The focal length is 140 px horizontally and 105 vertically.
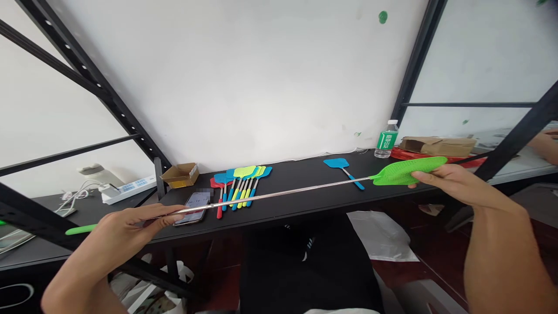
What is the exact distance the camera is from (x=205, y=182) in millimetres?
607

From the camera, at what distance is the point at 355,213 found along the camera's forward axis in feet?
3.788

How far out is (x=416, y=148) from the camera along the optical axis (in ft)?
2.283

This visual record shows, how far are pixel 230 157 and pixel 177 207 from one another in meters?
0.490

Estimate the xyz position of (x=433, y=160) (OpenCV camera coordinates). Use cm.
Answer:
(25.6, 0.6, 23.4)

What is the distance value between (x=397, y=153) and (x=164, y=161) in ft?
3.563

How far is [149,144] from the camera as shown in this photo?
59.6cm

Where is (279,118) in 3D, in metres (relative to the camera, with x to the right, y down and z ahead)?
(-0.013, -0.235, 0.635)

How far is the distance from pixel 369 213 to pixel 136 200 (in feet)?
4.797

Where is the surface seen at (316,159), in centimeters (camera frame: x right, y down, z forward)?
(19.1, 1.6, 77.0)

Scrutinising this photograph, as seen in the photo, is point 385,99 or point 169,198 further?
point 385,99

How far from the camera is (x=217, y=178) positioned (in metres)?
0.621

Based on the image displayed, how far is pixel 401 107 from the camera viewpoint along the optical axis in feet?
2.176

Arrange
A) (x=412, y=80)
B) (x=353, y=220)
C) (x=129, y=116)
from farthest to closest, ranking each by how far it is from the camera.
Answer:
(x=353, y=220) → (x=412, y=80) → (x=129, y=116)

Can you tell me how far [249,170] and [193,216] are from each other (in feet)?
1.014

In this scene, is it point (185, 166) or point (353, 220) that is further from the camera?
point (353, 220)

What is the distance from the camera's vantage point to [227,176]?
0.637 metres

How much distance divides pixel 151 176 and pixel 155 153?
0.187 m

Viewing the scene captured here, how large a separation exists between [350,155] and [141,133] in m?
0.986

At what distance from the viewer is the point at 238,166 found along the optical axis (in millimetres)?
758

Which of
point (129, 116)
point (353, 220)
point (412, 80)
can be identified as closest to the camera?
point (129, 116)

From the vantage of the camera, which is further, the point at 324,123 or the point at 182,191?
the point at 324,123

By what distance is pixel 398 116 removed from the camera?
68.2 cm
